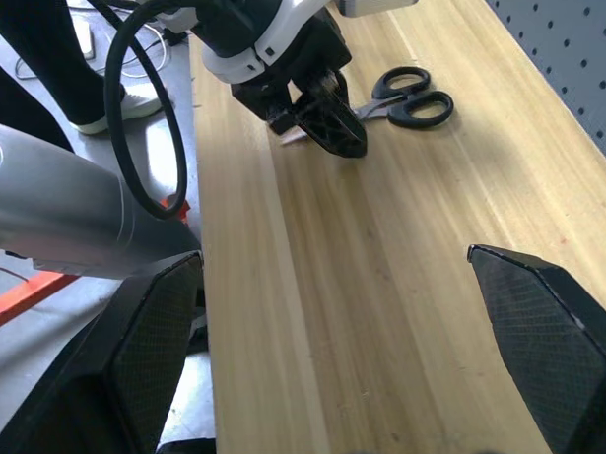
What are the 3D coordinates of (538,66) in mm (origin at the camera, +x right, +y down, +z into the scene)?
(195, -133, 316)

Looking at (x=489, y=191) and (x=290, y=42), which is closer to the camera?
(x=290, y=42)

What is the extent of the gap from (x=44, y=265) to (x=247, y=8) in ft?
0.99

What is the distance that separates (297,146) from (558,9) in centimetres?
22.3

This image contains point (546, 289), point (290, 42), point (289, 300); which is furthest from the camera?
point (289, 300)

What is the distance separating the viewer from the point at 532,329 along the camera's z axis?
75 millimetres

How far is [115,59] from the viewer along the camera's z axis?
0.16m

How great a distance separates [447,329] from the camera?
217 mm

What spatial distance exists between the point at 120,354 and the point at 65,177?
30.6cm

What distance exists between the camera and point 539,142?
0.28m

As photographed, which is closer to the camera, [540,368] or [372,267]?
[540,368]

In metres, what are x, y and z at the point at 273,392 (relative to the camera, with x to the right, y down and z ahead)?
(-0.016, 0.088, 0.205)

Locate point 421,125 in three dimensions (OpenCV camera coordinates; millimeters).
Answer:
(88, -75, 286)

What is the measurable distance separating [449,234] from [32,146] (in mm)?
320

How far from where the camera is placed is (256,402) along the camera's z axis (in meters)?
0.20

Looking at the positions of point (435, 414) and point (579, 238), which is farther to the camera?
point (579, 238)

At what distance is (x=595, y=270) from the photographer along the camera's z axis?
231 millimetres

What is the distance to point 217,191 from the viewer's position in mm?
270

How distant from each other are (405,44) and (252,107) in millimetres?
184

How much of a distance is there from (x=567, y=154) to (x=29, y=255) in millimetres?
430

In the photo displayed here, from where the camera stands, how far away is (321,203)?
261mm

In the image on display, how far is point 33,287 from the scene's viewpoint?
0.87m

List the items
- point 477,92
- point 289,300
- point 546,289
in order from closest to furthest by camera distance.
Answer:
point 546,289 → point 289,300 → point 477,92
